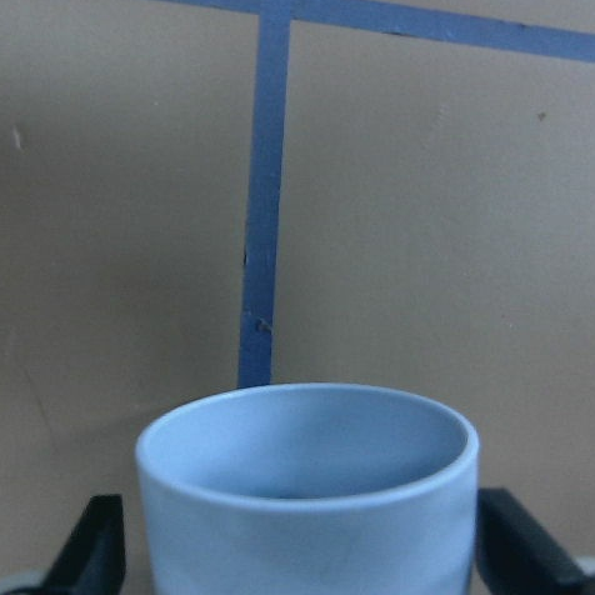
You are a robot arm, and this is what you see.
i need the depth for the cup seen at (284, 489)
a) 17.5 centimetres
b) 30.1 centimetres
a
